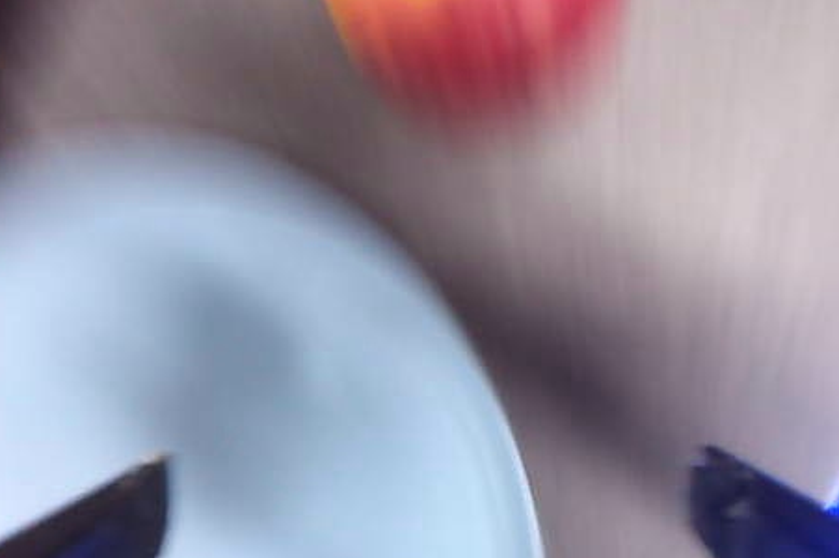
1. Is the white plate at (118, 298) sitting left or right of the fingertips? Tell me briefly.
Left, I think.
2. What's the forward offset of the white plate from the fingertips along the tool axis? No need to be exact. Tell me briefly.
About 117 mm along the axis.
